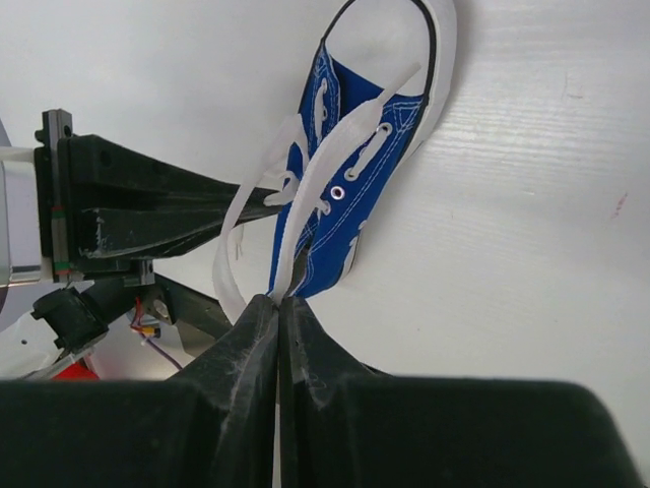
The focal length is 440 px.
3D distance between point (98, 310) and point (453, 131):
53 cm
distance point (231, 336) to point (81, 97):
52 cm
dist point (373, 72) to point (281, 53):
10 cm
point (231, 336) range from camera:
10 cm
